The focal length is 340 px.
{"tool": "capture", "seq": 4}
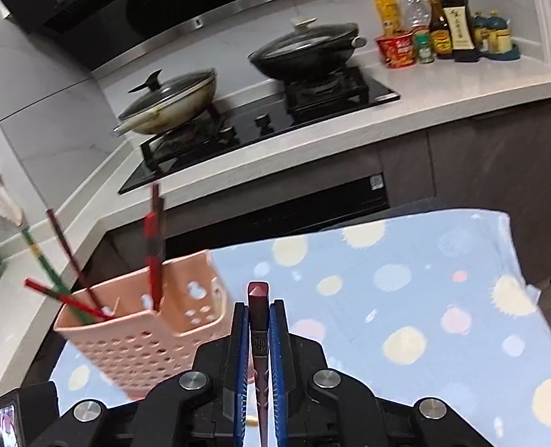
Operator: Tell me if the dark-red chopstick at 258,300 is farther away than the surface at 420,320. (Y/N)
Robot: N
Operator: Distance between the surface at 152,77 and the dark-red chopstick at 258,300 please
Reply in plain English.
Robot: Roughly 0.937 m in a straight line.
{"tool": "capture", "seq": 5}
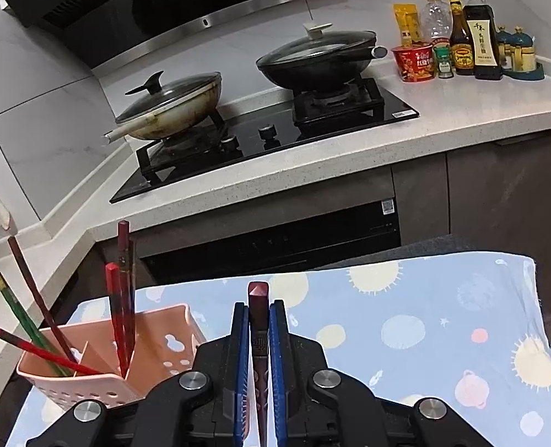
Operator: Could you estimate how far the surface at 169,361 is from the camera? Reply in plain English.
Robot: Roughly 0.292 m.
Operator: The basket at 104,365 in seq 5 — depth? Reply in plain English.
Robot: Looks like 0.289 m.
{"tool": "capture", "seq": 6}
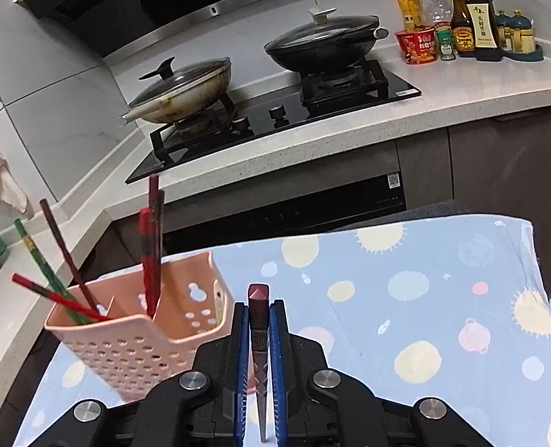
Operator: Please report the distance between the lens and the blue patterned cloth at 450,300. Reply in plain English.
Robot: Depth: 0.329 m.
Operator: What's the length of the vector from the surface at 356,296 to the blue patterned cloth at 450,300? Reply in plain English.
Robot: Somewhere around 0.110 m.
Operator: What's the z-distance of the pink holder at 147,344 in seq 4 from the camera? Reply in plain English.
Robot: Estimated at 0.295 m.
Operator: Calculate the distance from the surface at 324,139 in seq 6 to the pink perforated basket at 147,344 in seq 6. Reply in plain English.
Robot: 0.502 m
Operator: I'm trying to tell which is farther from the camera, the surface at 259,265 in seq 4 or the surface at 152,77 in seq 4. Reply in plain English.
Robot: I'd go with the surface at 152,77 in seq 4.
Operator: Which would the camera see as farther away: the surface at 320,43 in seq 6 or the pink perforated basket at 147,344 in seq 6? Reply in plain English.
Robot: The surface at 320,43 in seq 6 is more distant.
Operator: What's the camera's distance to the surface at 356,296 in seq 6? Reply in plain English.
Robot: I'd estimate 0.381 m.
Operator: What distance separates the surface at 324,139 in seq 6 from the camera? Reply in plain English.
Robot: The surface at 324,139 in seq 6 sits about 0.641 m away.
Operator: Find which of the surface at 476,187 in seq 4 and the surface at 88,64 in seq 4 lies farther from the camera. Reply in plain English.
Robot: The surface at 88,64 in seq 4, it's more distant.
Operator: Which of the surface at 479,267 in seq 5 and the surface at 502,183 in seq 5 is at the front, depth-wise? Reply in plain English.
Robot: The closer one is the surface at 479,267 in seq 5.
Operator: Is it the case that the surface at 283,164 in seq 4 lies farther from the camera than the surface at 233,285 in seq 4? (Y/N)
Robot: Y
